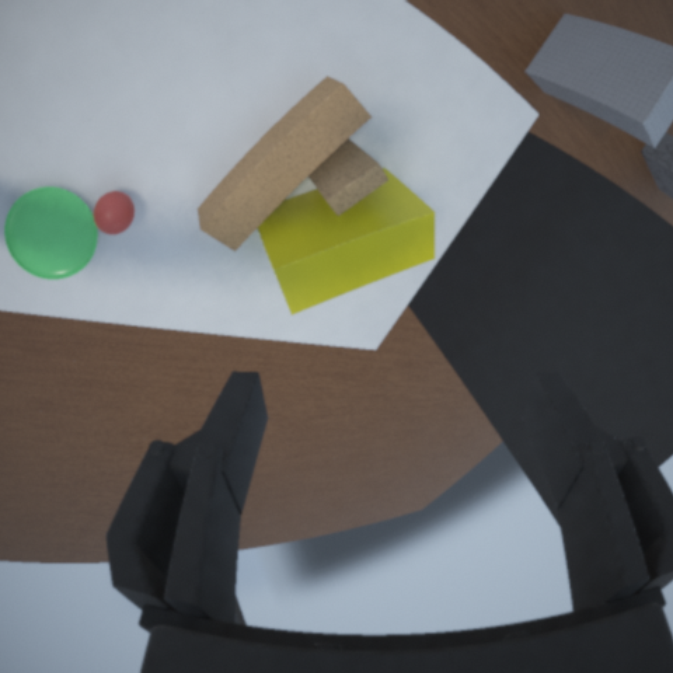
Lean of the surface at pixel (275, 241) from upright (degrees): 0
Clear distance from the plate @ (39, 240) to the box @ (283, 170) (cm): 13.5
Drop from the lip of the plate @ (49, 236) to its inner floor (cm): 0.8
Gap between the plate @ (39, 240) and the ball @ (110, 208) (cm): 0.9
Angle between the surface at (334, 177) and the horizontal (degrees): 90
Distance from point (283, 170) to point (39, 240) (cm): 33.3
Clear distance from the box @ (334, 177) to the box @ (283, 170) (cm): 1.8
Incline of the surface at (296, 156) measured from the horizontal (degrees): 0
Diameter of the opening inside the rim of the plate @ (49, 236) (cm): 13.0
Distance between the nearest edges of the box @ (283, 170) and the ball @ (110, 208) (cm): 8.1
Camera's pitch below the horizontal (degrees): 39
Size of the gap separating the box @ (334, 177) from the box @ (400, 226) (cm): 0.9
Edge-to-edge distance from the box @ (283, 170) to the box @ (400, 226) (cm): 0.7
